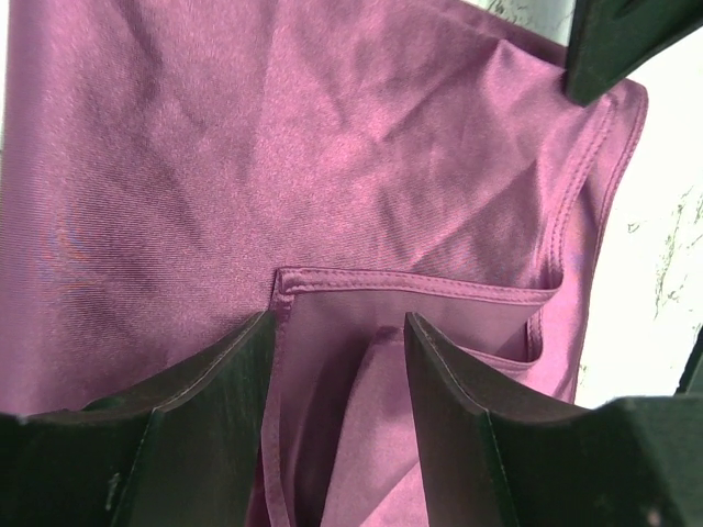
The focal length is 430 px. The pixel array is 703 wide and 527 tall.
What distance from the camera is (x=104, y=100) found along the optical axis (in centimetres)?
12.4

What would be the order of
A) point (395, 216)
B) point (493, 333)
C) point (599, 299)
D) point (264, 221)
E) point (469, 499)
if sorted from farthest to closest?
point (599, 299)
point (493, 333)
point (395, 216)
point (264, 221)
point (469, 499)

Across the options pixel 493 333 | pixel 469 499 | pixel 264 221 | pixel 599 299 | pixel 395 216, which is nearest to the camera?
pixel 469 499

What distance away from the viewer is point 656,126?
0.247 meters

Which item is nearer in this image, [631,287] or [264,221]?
[264,221]

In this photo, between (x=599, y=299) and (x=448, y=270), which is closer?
(x=448, y=270)

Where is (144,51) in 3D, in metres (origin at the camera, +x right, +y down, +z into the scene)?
(-0.062, -0.065, 0.126)

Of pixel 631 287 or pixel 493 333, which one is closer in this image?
pixel 493 333

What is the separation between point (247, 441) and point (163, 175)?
0.275ft

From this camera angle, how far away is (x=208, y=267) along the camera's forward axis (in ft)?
0.472

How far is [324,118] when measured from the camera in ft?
0.506

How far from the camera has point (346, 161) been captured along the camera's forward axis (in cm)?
16.0

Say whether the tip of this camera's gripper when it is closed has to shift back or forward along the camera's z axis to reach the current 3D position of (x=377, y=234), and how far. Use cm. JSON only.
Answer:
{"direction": "forward", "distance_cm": 2.2}

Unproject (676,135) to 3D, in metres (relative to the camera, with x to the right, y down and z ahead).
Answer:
(0.194, -0.080, 0.257)

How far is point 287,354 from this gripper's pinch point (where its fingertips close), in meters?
0.024

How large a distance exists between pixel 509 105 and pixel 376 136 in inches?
2.74

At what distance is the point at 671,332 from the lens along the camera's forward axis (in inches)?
11.41

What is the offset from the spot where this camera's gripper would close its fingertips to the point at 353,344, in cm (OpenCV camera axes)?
(0.6, 1.1, 2.0)

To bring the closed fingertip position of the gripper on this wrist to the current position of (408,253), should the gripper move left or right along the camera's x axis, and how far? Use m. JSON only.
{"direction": "right", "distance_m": 0.029}

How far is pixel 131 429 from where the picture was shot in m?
0.055

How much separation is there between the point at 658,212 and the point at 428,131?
7.08 inches

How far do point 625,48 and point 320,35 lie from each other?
0.118m

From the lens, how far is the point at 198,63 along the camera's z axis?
5.24 inches

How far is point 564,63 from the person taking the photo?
19.9 cm

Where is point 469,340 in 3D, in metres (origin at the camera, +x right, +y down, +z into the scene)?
(0.052, 0.033, 0.195)

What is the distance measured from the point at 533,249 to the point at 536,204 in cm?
2.2

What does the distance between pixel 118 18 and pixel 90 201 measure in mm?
53
